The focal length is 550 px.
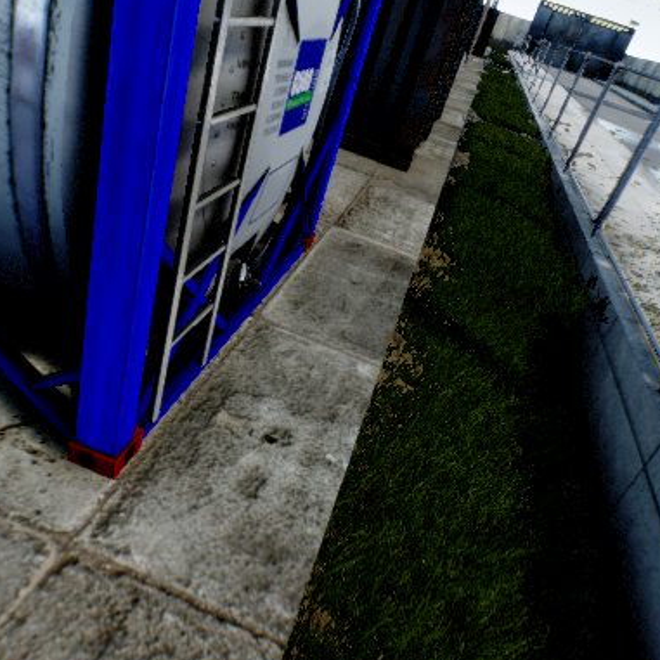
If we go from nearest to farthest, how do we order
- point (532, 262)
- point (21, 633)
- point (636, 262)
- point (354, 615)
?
point (21, 633)
point (354, 615)
point (532, 262)
point (636, 262)

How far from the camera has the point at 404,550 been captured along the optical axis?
135 inches

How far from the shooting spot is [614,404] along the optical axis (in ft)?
16.5

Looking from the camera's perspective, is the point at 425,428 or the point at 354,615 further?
the point at 425,428

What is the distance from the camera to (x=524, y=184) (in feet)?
31.6

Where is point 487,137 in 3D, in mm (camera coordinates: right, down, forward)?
(3402, -4167, 11493)

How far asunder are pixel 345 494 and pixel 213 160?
7.12ft

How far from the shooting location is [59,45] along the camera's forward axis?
1664 millimetres

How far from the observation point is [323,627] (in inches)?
108

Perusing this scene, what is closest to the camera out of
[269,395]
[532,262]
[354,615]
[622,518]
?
[354,615]

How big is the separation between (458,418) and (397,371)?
2.08ft

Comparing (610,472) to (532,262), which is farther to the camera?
(532,262)

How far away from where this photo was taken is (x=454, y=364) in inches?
195

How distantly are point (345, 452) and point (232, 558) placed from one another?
33.7 inches

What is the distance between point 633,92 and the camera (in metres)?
54.9

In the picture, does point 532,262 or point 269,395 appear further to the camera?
point 532,262

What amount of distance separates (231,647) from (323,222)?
13.2 feet

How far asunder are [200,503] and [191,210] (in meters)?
1.31

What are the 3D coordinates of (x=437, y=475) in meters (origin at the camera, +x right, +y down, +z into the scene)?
(0.77, 1.01, 4.07)

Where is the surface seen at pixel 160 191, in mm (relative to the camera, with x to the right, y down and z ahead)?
(-576, -477, 1852)

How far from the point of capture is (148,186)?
5.85ft

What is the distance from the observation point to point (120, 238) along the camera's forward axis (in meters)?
1.91

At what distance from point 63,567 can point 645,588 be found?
11.5 ft
